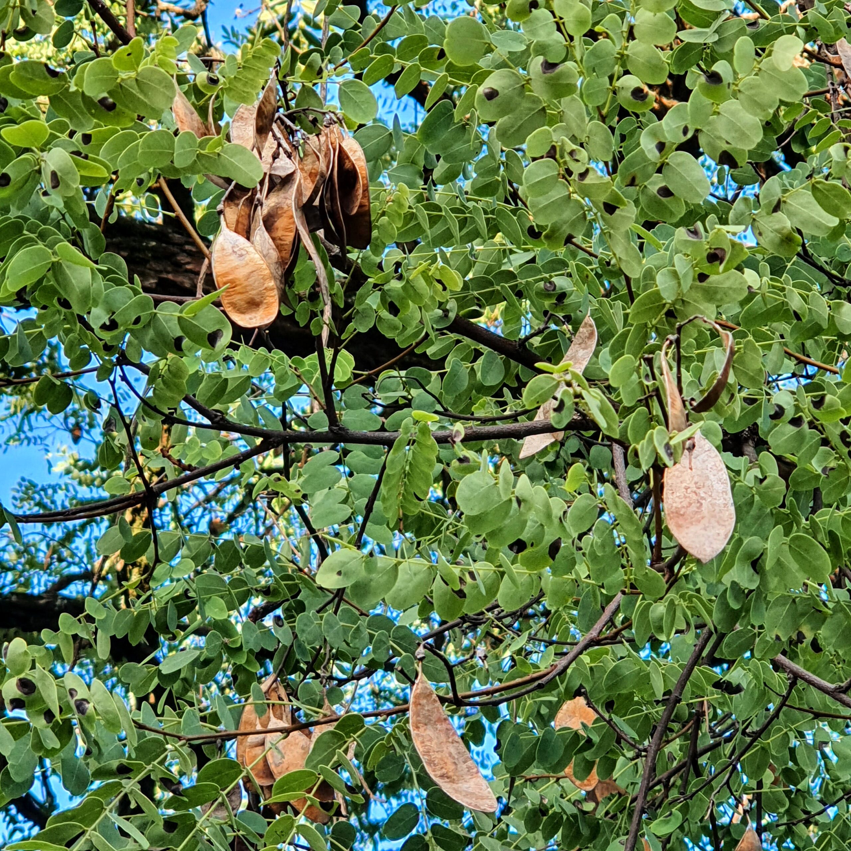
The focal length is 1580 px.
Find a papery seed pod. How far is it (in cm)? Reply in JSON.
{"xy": [446, 751], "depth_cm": 95.7}
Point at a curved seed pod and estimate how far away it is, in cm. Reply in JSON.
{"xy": [579, 364], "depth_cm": 103.6}
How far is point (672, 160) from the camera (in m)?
1.016
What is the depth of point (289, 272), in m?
1.000
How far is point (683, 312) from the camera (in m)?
0.937
